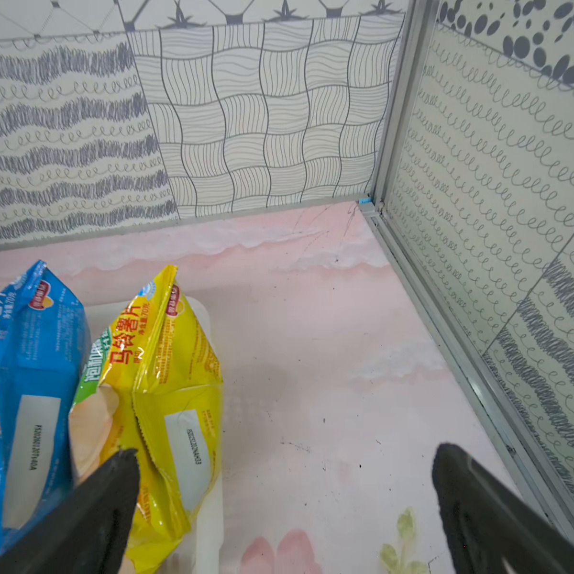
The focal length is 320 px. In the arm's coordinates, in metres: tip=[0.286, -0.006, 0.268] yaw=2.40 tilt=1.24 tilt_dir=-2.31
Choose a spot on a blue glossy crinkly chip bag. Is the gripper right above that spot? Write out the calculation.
Blue glossy crinkly chip bag: at (17, 373)
Going straight down, the gripper lands at: (285, 566)
Offset right in the image ≈ -0.162 m
Offset up in the image ≈ 0.066 m
Image right, in the arm's axes = (cos(yaw), sin(yaw)) = (cos(2.40), sin(2.40)) = (-0.737, 0.675)
Image up, in the arm's axes = (-sin(yaw), cos(yaw)) = (-0.675, -0.737)
Move = offset right × image right + offset up × image up = -0.162 × (-0.737, 0.675) + 0.066 × (-0.675, -0.737) = (0.075, -0.158) m
Goal = tip + move = (0.286, -0.006) + (0.075, -0.158) = (0.361, -0.164) m
Distance to move = √(0.075² + (-0.158)²) = 0.175 m
Lined up (within 0.02 m)? 0.175 ≥ 0.02, so no
